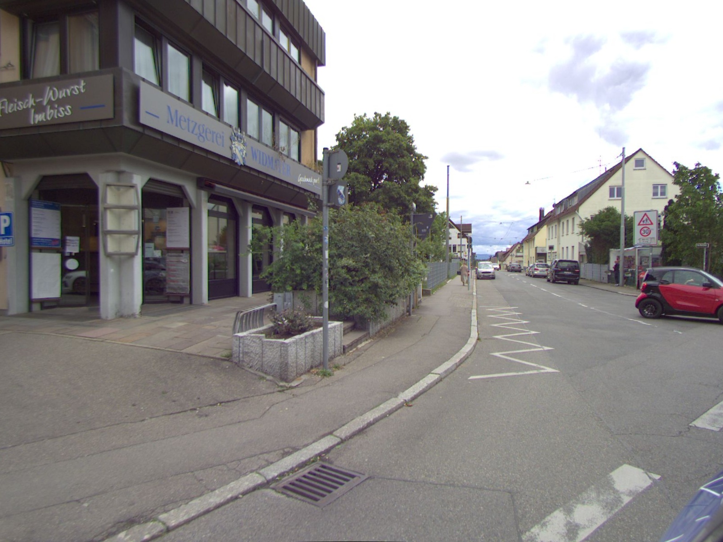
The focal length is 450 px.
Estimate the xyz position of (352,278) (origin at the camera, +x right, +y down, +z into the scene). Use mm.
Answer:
(-176, 146, 8717)

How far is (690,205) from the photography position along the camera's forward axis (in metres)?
24.4

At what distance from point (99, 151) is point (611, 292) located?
2476 centimetres

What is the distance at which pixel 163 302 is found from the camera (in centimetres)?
960

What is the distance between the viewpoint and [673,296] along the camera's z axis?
13308 millimetres

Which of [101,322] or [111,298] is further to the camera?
[111,298]

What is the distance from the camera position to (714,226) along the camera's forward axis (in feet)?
80.2

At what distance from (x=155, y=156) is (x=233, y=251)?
3962mm

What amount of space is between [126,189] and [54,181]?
5.34 ft

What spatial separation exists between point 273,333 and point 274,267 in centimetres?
322

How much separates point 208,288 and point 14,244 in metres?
3.67

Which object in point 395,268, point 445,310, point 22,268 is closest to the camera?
point 22,268

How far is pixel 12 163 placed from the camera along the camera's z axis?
823 cm

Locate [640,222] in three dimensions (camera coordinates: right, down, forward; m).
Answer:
(16.55, -2.78, 26.83)

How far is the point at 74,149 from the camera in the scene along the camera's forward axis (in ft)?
24.5

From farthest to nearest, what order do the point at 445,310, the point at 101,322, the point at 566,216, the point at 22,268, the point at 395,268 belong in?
1. the point at 566,216
2. the point at 445,310
3. the point at 395,268
4. the point at 22,268
5. the point at 101,322

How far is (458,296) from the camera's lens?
19261 millimetres

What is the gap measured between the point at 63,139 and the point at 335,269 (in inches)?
202

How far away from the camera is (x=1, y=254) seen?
8365 millimetres

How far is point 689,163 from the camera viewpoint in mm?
25685

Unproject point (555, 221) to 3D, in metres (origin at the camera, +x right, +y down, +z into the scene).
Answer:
(25.93, -6.40, 60.56)

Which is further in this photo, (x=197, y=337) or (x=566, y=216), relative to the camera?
(x=566, y=216)

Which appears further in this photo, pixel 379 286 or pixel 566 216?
pixel 566 216
